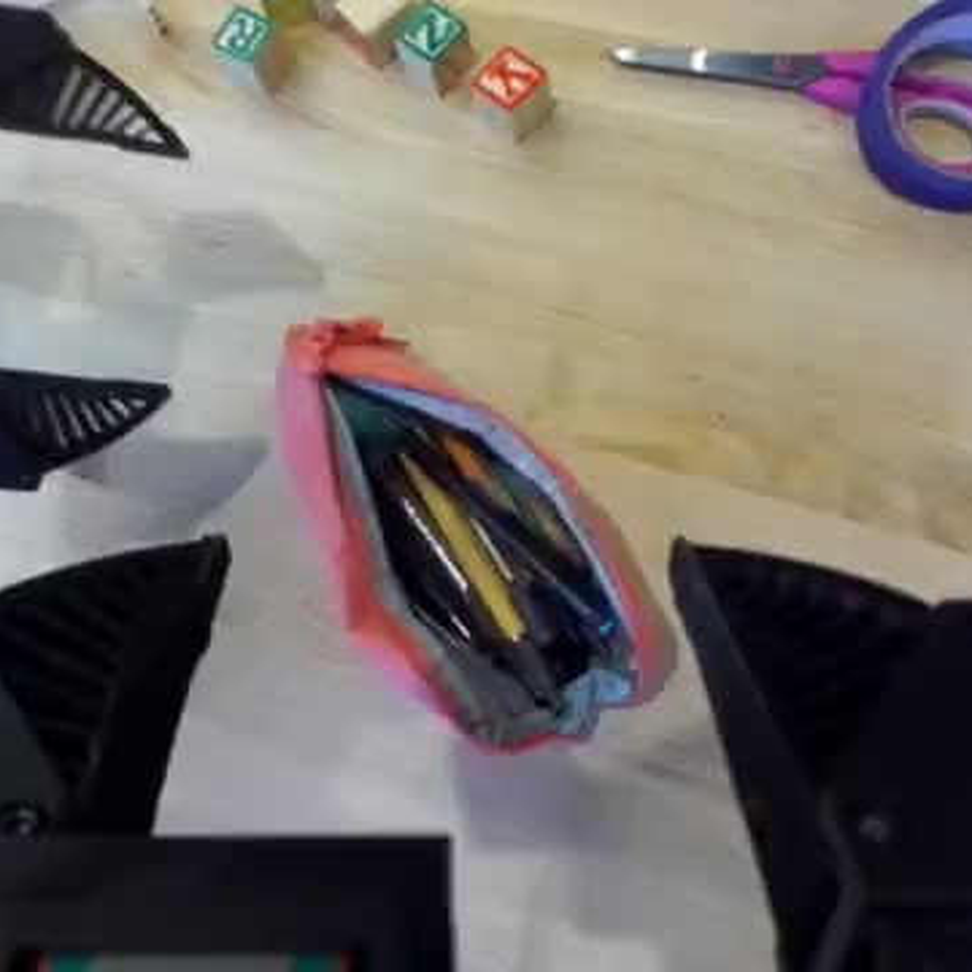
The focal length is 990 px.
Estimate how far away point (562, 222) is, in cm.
51.4
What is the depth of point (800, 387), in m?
0.470
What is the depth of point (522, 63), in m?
0.508
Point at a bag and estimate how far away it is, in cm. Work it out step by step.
Location: (495, 606)
Endpoints: (276, 394), (627, 703)
Apparent size = sqrt((627 - 276)**2 + (703 - 394)**2) = 468 px
Physical size ~ 20.4 cm
Distance from the camera = focal length * physical size / apparent size = 990 * 20.4 / 468 = 43.2 cm
